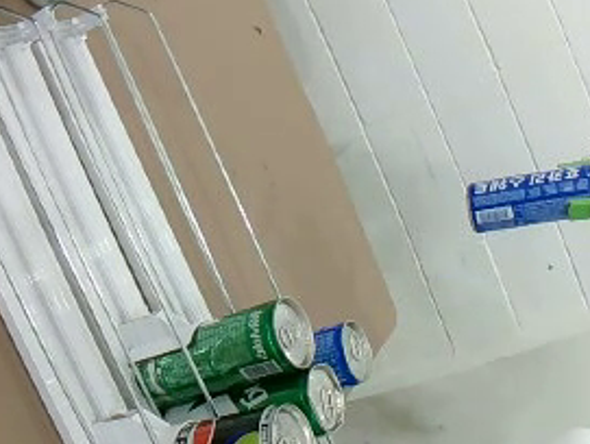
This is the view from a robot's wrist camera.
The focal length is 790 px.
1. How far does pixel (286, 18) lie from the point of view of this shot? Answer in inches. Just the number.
80.4
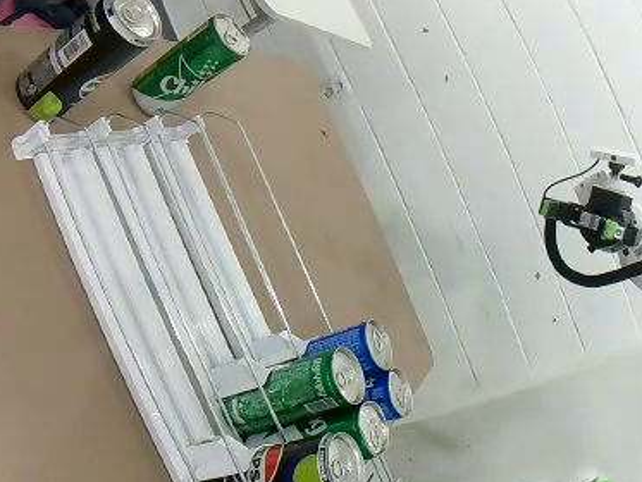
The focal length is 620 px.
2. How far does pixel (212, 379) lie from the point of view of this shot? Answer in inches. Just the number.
22.3
